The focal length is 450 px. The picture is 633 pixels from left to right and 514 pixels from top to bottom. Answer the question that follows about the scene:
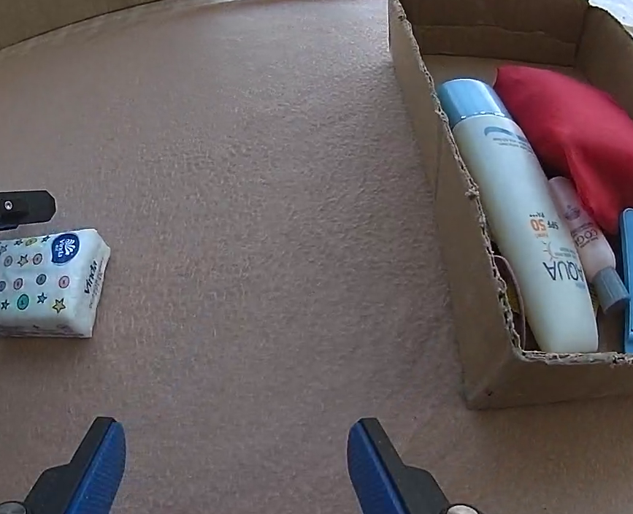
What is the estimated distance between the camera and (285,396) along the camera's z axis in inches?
7.06

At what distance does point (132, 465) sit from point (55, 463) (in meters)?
0.041

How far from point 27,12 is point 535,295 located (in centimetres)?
56.0

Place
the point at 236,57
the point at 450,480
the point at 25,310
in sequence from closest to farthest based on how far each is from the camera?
the point at 450,480 < the point at 25,310 < the point at 236,57

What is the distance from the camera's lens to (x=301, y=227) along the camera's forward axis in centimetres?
22.5

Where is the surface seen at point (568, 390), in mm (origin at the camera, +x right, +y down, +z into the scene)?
(98, 46, 146)

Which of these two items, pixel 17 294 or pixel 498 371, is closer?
pixel 498 371

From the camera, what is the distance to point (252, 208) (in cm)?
23.4

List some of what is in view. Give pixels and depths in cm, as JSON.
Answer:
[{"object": "cardboard box", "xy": [473, 256], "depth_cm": 15.6}, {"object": "white sunscreen bottle", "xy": [520, 219], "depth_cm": 16.7}, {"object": "red pouch", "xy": [597, 145], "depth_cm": 17.2}, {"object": "white tissue pack", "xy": [38, 288], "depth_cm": 18.7}]

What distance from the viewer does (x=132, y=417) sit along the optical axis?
0.578 feet

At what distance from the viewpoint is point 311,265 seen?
0.213 m

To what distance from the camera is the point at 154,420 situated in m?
0.175

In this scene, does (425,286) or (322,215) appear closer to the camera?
(425,286)

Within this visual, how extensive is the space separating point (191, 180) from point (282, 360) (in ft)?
0.398

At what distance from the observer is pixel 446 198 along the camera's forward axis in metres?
0.190

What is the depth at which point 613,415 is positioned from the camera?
164 mm

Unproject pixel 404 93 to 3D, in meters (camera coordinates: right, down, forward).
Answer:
(0.057, -0.101, 0.263)

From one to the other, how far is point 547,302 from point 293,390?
0.108 m
